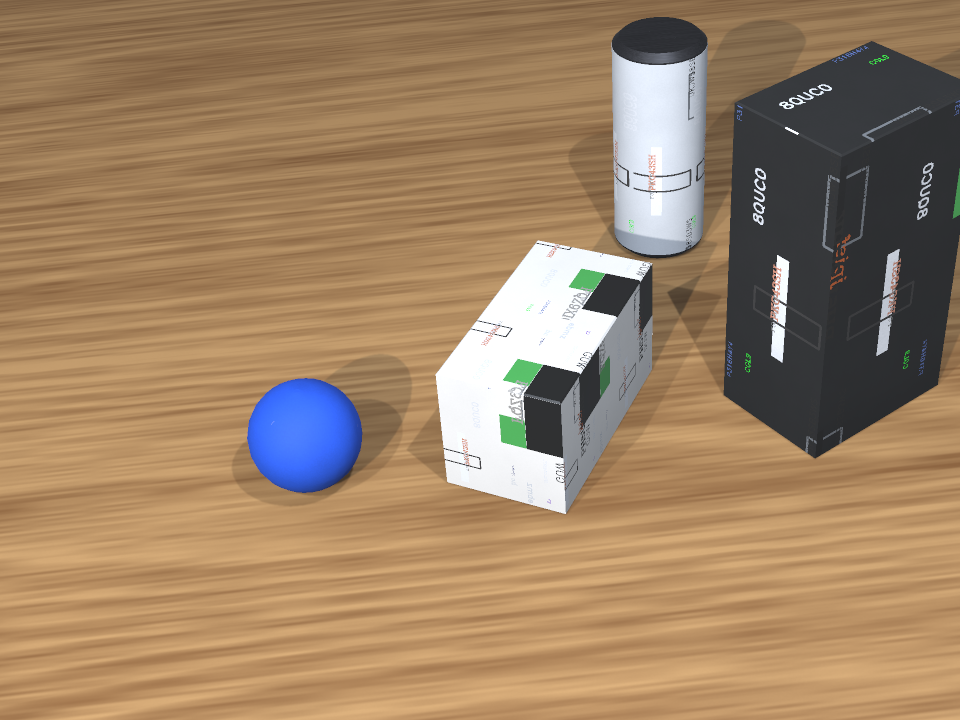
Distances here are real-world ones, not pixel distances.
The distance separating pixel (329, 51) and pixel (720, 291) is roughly 42 cm.
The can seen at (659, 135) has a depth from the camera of 86 cm.
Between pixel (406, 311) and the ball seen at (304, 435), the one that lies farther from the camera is pixel (406, 311).
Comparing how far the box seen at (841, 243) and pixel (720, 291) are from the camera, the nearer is the box seen at (841, 243).
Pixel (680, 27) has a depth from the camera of 86 cm.
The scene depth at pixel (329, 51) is 116 cm.
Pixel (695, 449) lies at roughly 78 cm from the camera.
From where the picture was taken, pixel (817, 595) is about 69 cm away.
